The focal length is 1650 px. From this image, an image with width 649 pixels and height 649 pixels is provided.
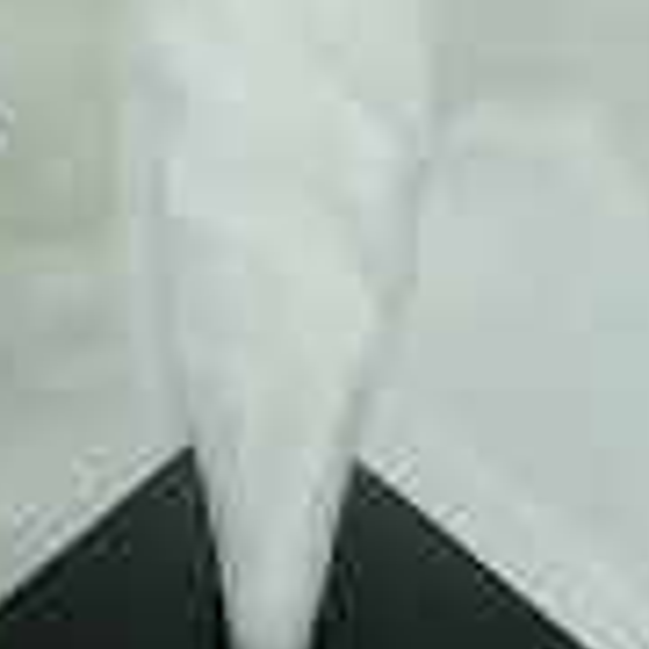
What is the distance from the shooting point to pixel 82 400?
569mm

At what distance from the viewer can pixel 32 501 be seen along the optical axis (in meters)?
0.552

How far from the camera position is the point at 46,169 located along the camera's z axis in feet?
2.037

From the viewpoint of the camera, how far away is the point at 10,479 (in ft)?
1.826
